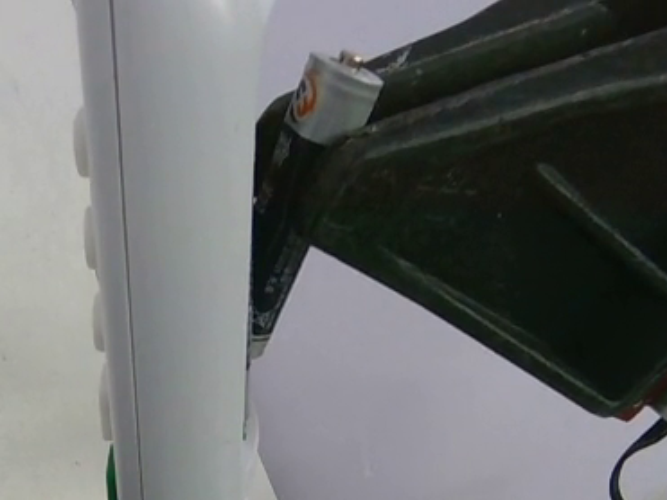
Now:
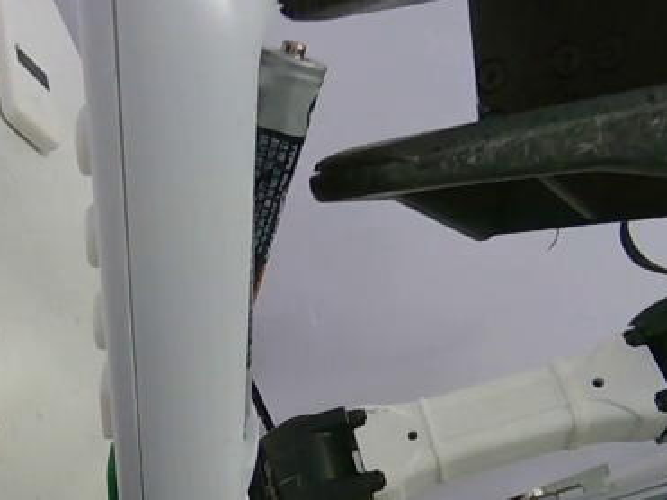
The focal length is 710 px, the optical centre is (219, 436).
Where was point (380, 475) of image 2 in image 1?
out of view
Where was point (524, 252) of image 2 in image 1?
[572, 418]
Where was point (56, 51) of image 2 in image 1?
hidden
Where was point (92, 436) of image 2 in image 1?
out of view
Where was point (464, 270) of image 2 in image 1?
[514, 432]
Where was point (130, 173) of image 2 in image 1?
moved
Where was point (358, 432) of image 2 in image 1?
out of view
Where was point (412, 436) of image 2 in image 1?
out of view
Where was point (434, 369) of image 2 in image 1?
out of view
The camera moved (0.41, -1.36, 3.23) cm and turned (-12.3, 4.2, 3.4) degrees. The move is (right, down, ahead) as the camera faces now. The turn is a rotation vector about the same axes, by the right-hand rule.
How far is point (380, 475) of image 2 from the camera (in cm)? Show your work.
In image 1: out of view, so can't triangulate
Depth ≈ 45.8 cm
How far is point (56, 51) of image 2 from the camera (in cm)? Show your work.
In image 1: hidden, so can't triangulate
Depth ≈ 62.9 cm
